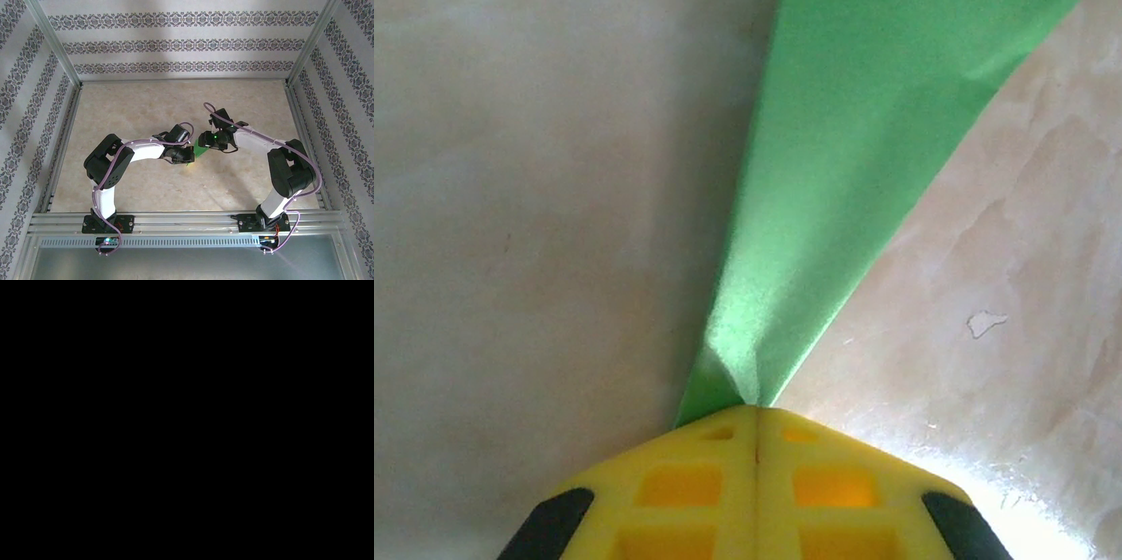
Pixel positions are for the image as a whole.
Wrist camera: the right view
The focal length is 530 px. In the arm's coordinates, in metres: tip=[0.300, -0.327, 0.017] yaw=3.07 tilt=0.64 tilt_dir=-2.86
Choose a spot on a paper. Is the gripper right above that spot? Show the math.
Paper: at (871, 143)
Where the gripper would land: (750, 428)
Offset right in the image ≈ 0.023 m
Offset up in the image ≈ 0.050 m
Image right, in the arm's axes = (cos(yaw), sin(yaw)) = (cos(3.07), sin(3.07)) = (-0.997, 0.072)
Image up, in the arm's axes = (-sin(yaw), cos(yaw)) = (-0.072, -0.997)
Move = offset right · image right + offset up · image up = 0.023 · (-0.997, 0.072) + 0.050 · (-0.072, -0.997) = (-0.027, -0.048) m
New position = tip + move = (0.300, -0.327) + (-0.027, -0.048) = (0.273, -0.375) m
Length of the move = √((-0.027)² + (-0.048)²) = 0.055 m
Lined up (within 0.02 m)? 0.055 ≥ 0.02, so no
